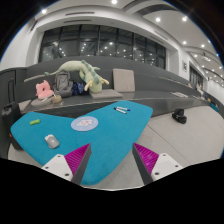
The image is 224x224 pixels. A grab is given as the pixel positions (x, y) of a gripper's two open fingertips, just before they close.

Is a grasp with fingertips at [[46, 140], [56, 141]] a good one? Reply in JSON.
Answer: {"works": false, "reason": "too_narrow"}

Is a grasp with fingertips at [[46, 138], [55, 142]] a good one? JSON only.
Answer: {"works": false, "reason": "too_narrow"}

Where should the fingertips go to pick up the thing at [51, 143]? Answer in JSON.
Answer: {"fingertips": [[46, 144], [56, 138]]}

